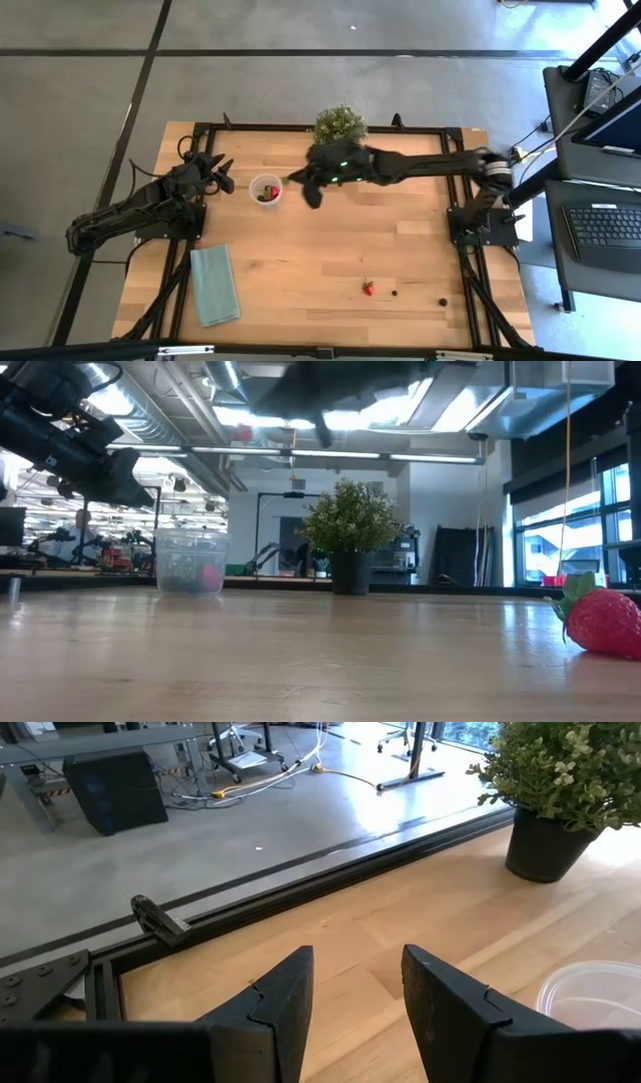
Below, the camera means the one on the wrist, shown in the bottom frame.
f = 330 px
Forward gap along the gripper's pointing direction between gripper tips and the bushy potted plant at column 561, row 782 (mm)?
189 mm

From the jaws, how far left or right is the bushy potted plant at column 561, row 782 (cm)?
18.6 cm right

